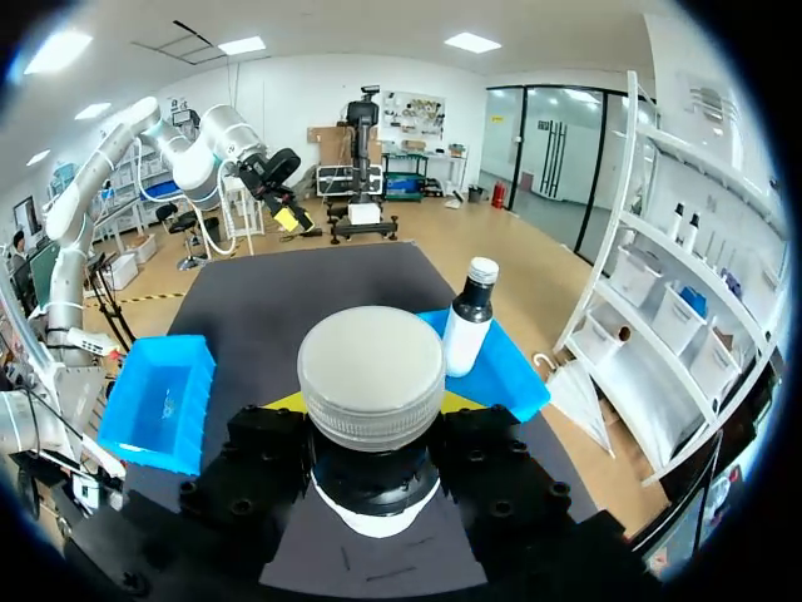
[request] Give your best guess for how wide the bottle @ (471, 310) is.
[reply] 61 mm
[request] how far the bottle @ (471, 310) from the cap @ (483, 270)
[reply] 58 mm
